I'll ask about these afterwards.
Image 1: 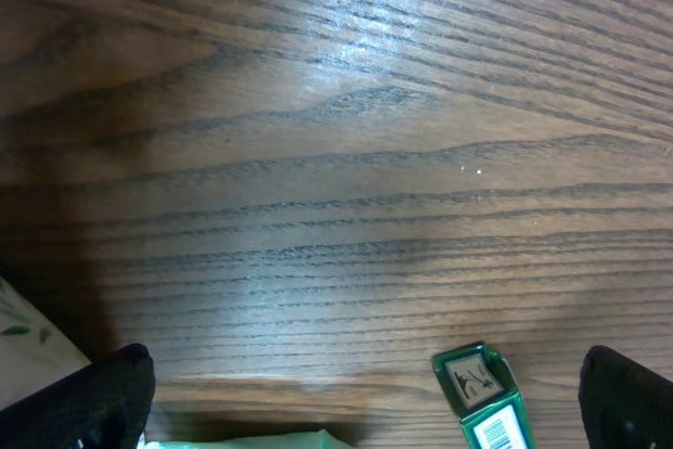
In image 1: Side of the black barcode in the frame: right.
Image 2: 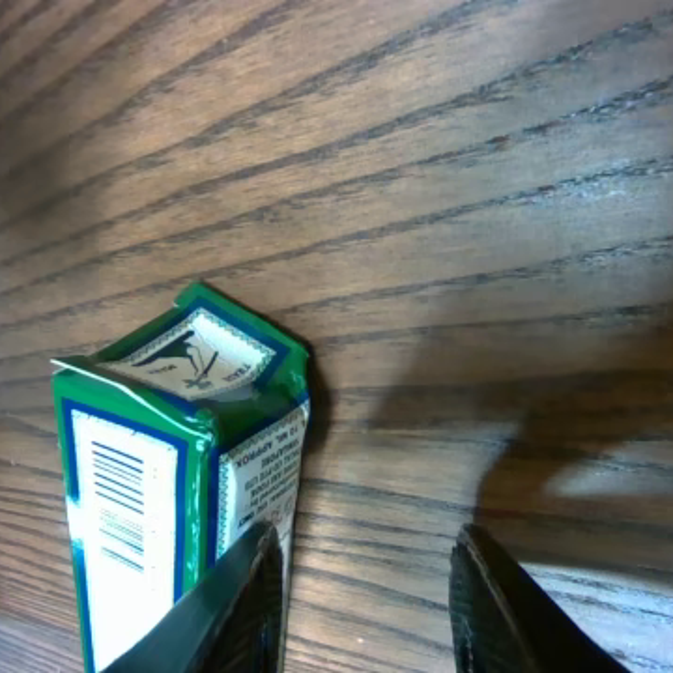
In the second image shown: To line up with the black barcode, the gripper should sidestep left.
